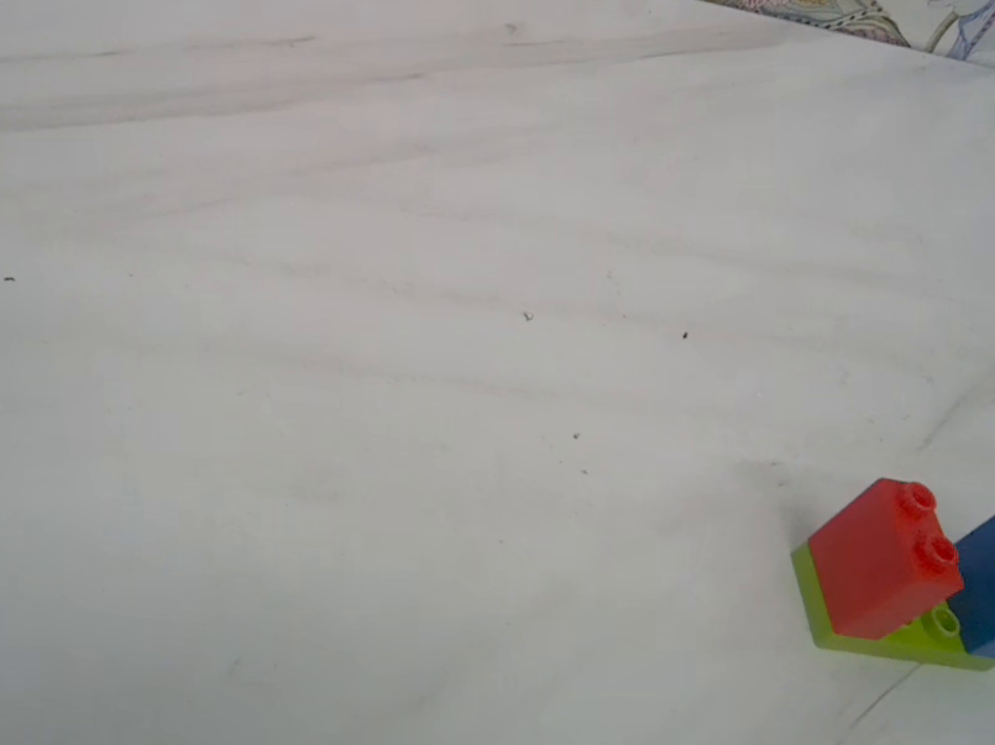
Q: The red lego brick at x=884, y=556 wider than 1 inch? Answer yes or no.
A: Yes
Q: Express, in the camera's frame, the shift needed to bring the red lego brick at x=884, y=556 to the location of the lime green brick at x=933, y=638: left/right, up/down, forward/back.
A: 1.1 inches right, 1.2 inches down, 0.8 inches forward
